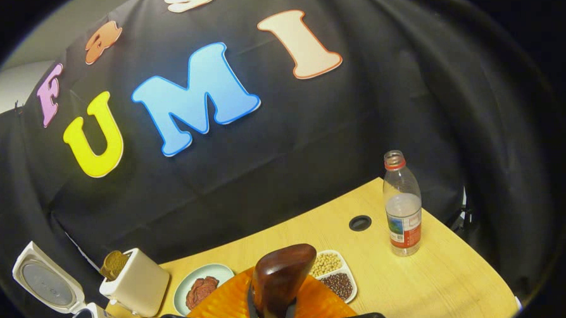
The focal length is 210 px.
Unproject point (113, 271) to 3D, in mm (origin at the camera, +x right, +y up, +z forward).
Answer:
(-432, -309, 294)

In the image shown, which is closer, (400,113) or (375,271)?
(375,271)

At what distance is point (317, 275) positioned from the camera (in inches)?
12.83

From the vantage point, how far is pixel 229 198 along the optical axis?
593mm

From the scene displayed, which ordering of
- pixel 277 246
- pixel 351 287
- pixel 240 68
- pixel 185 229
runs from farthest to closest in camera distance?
pixel 185 229 → pixel 240 68 → pixel 277 246 → pixel 351 287

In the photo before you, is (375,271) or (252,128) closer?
(375,271)

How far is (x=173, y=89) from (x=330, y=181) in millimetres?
582

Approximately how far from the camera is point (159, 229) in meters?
0.586

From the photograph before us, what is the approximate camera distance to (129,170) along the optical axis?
539 millimetres

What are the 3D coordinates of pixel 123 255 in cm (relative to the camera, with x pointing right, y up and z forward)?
(-44.2, -29.0, 36.7)

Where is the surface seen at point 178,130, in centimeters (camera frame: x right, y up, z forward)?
(-30.7, 10.4, 54.0)

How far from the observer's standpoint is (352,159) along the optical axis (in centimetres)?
60.6

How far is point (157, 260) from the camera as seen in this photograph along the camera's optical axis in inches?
23.59

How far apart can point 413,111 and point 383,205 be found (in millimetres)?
384

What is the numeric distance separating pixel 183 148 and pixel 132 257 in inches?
15.52

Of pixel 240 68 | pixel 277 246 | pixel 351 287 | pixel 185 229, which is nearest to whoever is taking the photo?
pixel 351 287

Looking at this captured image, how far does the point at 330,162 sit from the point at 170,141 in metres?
0.488

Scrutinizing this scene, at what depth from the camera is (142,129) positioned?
20.68 inches

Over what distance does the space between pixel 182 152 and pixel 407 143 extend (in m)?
0.724

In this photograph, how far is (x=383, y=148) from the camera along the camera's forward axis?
0.610 metres

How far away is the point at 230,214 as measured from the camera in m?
0.605

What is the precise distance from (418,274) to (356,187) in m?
0.404

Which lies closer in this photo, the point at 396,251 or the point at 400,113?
the point at 396,251
